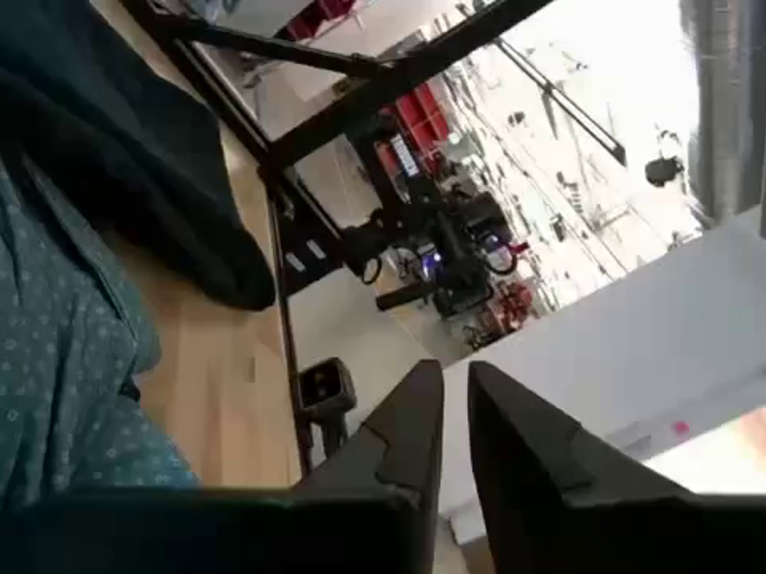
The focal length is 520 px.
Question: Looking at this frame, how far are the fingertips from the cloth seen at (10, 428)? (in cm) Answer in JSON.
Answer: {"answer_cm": 17.0}

